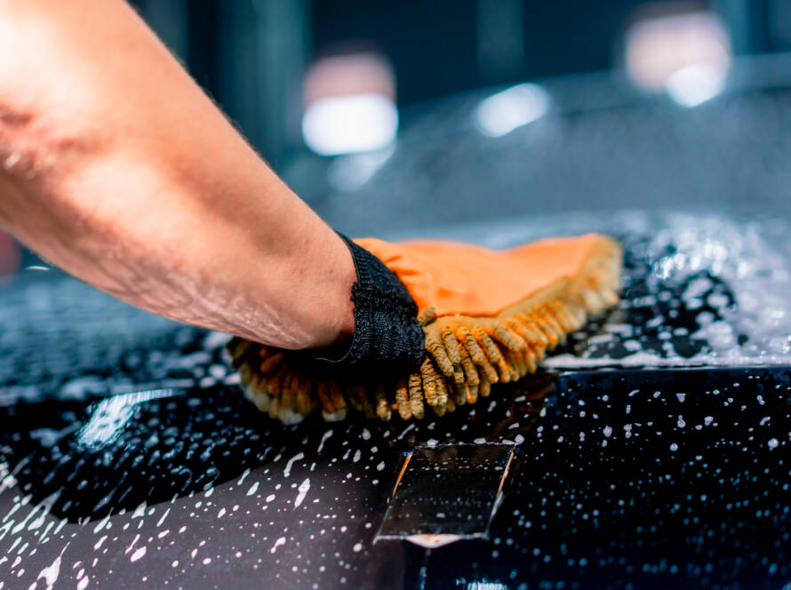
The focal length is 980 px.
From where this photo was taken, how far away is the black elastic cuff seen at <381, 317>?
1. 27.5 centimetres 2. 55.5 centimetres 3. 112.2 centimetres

2

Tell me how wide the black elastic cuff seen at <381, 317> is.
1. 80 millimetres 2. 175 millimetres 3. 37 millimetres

1

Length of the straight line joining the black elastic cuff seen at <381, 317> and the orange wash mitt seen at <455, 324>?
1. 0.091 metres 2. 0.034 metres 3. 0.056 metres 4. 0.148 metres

3

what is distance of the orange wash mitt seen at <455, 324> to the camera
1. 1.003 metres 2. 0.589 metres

2

